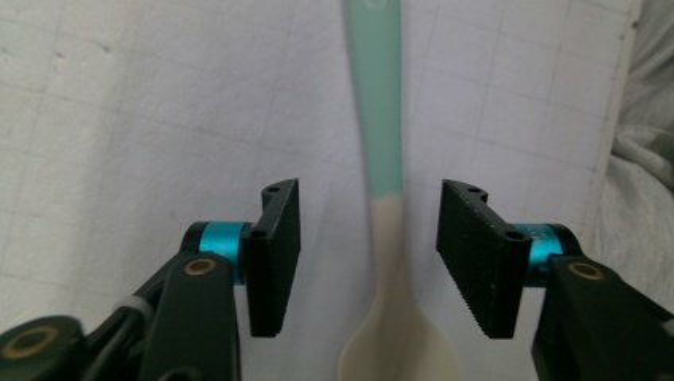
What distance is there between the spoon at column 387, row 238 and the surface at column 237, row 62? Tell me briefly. Looks like 7.8cm.
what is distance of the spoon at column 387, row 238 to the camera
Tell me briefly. I'd estimate 11.9cm.
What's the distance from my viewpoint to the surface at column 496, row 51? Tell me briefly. Around 12.2cm.
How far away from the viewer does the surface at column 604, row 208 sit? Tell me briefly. Roughly 12.8cm.
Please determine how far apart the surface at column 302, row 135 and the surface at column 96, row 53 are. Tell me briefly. Somewhere around 7.2cm.
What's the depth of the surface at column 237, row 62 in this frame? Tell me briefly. About 11.5cm from the camera.
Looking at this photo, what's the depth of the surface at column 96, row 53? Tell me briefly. It's roughly 11.2cm from the lens.
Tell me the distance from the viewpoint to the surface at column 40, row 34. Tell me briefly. It's about 11.1cm away.
